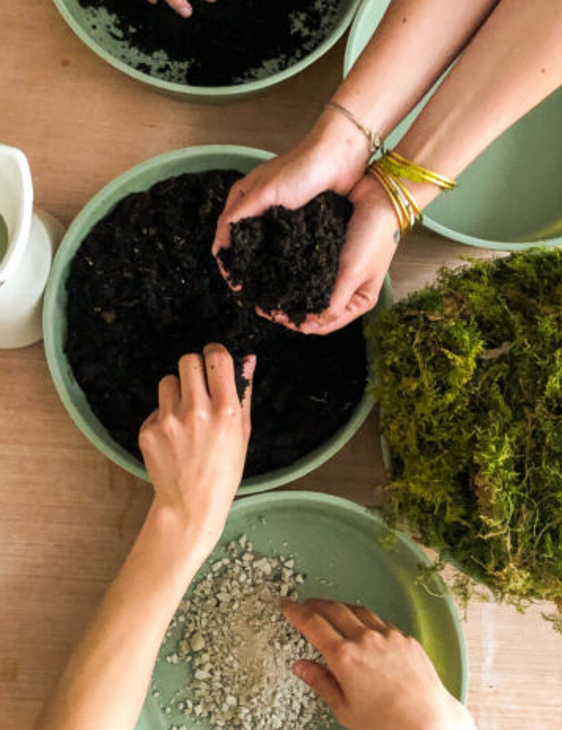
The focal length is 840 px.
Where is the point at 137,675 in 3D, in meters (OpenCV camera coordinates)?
(-0.14, 0.30, 0.80)

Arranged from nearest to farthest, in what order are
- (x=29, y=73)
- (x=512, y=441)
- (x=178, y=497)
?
(x=512, y=441) → (x=178, y=497) → (x=29, y=73)

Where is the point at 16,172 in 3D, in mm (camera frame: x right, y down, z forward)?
(-226, -165, 733)

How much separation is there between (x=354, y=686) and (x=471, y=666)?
0.14m

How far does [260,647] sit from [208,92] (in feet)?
1.89

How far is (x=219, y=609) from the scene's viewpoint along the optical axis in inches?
35.0

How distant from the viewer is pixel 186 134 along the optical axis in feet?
3.10

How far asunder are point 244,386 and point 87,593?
0.89 ft

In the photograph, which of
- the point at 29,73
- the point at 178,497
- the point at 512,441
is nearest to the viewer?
the point at 512,441

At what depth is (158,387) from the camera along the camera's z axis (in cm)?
85

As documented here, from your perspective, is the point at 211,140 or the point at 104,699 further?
the point at 211,140

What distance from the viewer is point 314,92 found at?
94 cm

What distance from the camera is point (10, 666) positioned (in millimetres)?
857

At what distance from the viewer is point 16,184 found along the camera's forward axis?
0.74 m

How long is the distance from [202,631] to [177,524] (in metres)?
0.15

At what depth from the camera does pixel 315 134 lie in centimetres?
82

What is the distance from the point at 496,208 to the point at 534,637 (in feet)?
1.55

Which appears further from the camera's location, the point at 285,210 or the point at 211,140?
the point at 211,140

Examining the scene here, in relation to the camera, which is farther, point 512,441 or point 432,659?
point 432,659

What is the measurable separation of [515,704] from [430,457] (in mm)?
335

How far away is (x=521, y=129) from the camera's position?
0.96 m

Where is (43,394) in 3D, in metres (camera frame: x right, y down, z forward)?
(-0.25, 0.03, 0.89)

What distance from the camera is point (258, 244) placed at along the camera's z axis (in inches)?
30.0
